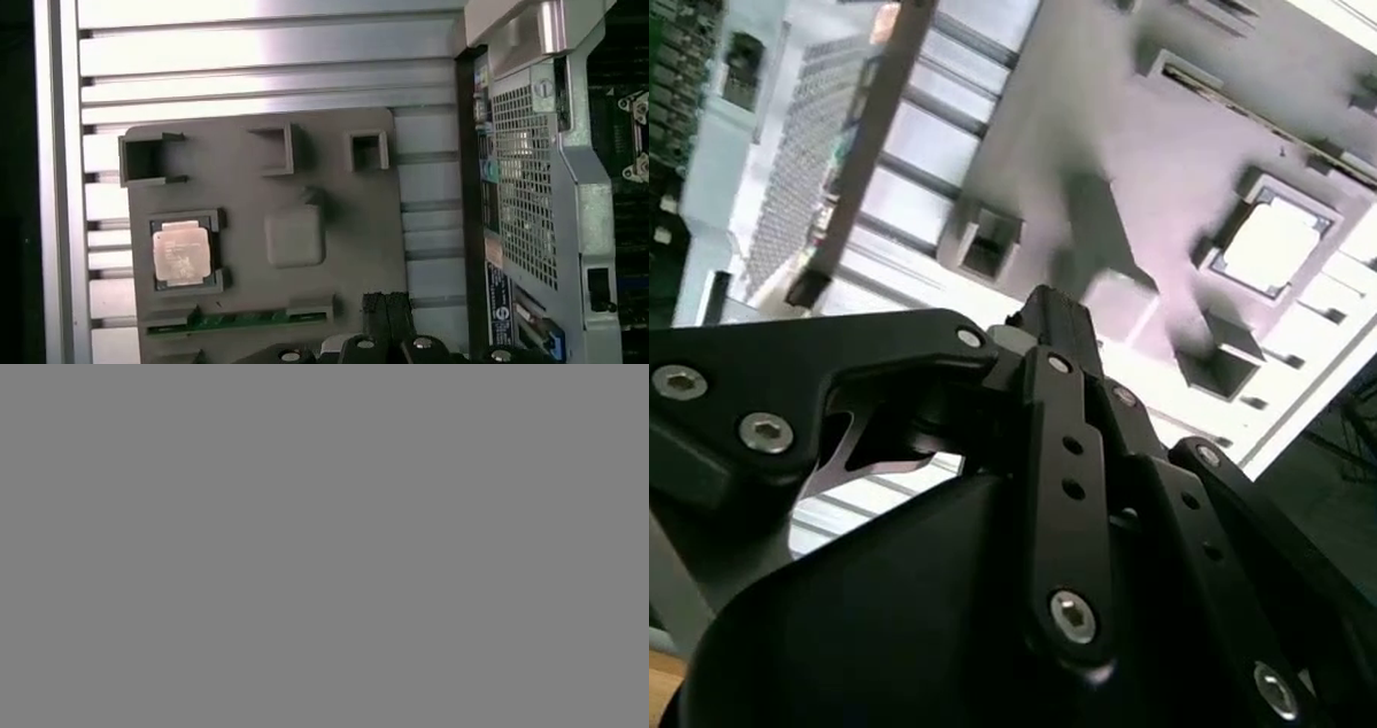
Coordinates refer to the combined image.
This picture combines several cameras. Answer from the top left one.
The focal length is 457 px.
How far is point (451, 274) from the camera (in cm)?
37.4
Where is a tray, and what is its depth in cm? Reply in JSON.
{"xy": [348, 208], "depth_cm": 37.0}
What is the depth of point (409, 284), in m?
0.372
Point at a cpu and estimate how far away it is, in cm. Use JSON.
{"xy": [180, 254], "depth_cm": 34.9}
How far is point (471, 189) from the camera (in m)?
0.359
